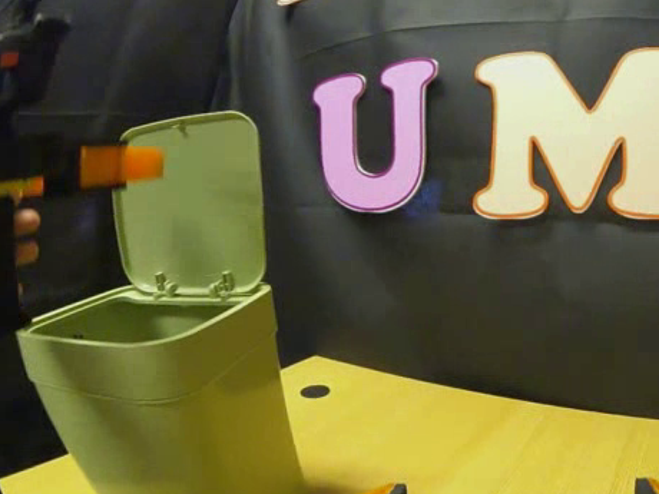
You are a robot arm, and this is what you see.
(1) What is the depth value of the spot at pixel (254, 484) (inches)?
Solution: around 13.4 in
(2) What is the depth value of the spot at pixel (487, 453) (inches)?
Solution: around 20.7 in
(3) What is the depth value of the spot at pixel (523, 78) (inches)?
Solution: around 26.1 in
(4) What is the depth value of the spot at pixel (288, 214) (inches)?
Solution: around 40.7 in
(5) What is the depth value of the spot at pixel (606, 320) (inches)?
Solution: around 23.0 in
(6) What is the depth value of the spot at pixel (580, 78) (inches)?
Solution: around 23.6 in
